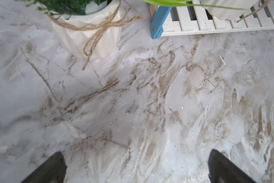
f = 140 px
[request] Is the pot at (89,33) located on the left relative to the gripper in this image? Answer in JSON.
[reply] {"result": true}
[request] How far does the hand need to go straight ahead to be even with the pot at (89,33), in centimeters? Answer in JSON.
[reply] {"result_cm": 8.8}
